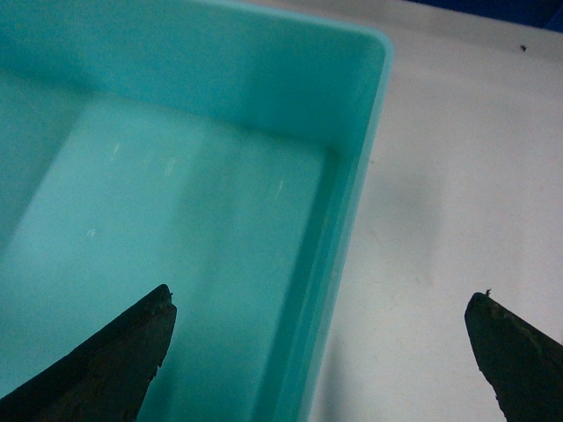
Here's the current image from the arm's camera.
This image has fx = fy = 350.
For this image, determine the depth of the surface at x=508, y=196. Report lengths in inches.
Around 9.9 inches.
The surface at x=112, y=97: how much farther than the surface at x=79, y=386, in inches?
Around 8.5 inches.
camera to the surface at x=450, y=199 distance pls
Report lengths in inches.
Around 9.9 inches.
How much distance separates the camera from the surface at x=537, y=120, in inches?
Around 10.9 inches.
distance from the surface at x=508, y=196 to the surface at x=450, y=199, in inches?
Around 1.7 inches.
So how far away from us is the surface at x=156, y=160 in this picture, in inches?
Around 10.2 inches.
